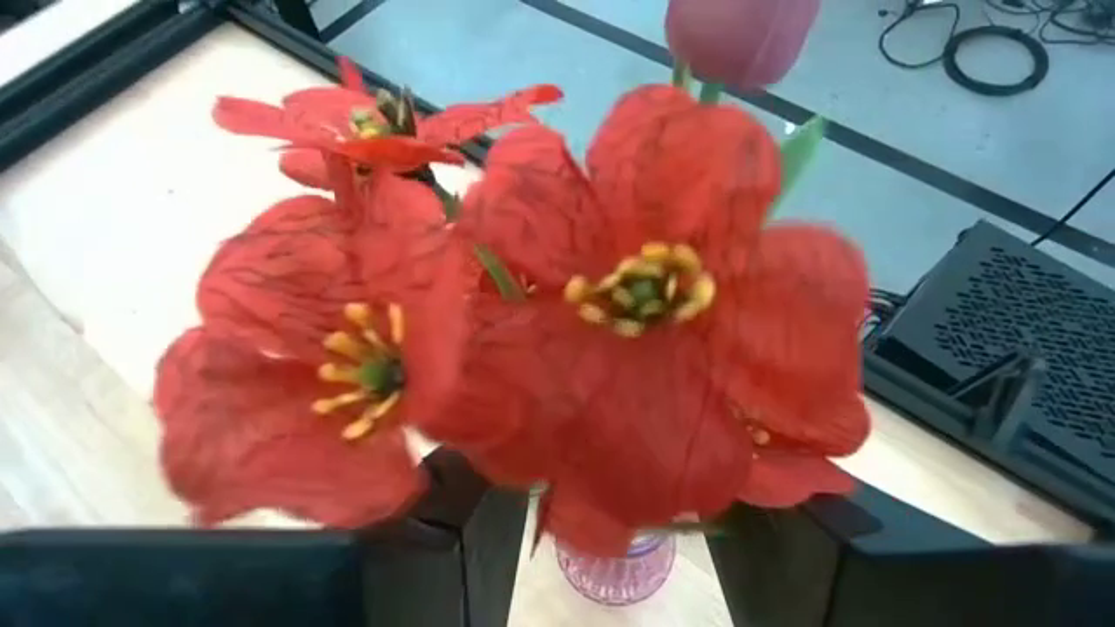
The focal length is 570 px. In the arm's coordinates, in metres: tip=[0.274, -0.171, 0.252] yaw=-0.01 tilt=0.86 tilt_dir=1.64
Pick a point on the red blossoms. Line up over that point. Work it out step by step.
Red blossoms: at (575, 331)
Where the gripper would land: (614, 412)
Offset right in the picture: about -0.004 m
Offset up in the picture: about -0.006 m, ignoring height (the point only appears above the landing spot because of the viewpoint)
Picture right, in the arm's axes = (cos(yaw), sin(yaw)) = (cos(-0.01), sin(-0.01)) = (1.000, -0.010)
Picture up, in the arm's axes = (-sin(yaw), cos(yaw)) = (0.010, 1.000)
Move = offset right * picture right + offset up * picture up = -0.004 * (1.000, -0.010) + (-0.006) * (0.010, 1.000) = (-0.004, -0.006) m
New position = tip + move = (0.274, -0.171) + (-0.004, -0.006) = (0.270, -0.177) m
Length of the move = sqrt((-0.004)^2 + (-0.006)^2) = 0.007 m
Lined up already (within 0.02 m)? 0.007 < 0.02, so yes
